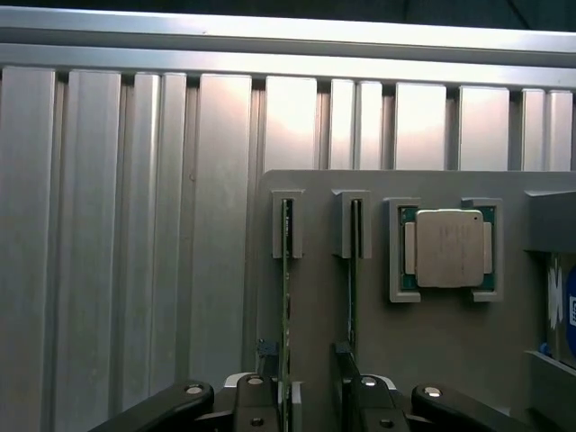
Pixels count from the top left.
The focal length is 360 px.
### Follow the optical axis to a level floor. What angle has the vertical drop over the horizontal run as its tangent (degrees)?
88

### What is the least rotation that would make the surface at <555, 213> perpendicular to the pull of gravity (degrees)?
88

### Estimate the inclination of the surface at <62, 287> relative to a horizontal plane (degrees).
0

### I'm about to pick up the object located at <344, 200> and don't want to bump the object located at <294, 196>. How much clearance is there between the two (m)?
0.018

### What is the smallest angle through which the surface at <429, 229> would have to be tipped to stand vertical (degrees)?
88

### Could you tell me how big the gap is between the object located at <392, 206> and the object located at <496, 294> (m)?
0.027

